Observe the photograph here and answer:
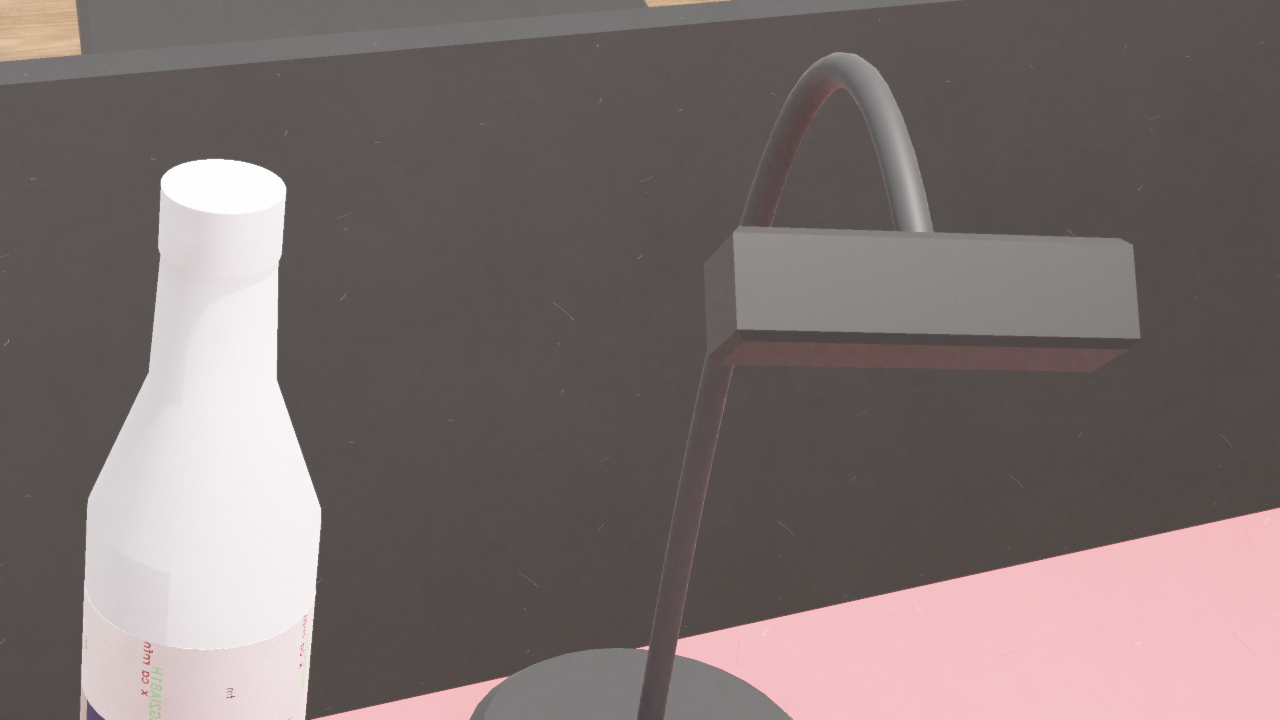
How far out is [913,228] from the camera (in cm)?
57.1

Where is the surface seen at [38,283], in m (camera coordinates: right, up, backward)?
(-0.224, 0.028, -0.977)

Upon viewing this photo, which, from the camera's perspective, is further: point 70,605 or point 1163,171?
point 1163,171

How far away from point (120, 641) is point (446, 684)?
0.516 meters

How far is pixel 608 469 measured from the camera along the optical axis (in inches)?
45.85

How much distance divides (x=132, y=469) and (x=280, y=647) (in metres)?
0.062

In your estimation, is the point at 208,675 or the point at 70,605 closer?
the point at 208,675

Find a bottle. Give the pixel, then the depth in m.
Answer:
[205, 482], 0.652 m

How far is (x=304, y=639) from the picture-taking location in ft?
2.267

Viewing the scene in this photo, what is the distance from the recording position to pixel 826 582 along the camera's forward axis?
4.171 feet

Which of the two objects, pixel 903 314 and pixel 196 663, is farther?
pixel 196 663

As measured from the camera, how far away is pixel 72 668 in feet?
3.517

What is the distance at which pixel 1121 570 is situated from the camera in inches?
38.41

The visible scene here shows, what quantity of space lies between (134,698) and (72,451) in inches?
14.15

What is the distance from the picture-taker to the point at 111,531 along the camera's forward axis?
2.169 feet

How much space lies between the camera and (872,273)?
1.824 ft

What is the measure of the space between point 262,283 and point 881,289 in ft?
0.545

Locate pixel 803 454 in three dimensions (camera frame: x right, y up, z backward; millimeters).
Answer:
(76, -44, -1221)
